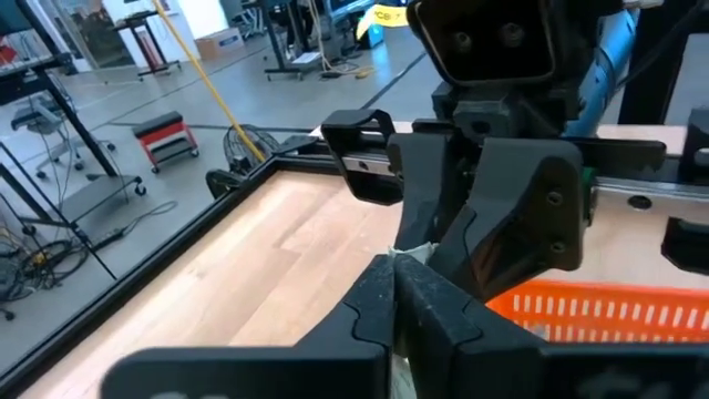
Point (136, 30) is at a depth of 554 cm.
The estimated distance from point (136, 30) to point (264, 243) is 669 cm.
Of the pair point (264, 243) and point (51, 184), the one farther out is point (51, 184).
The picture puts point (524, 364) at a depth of 4 cm.
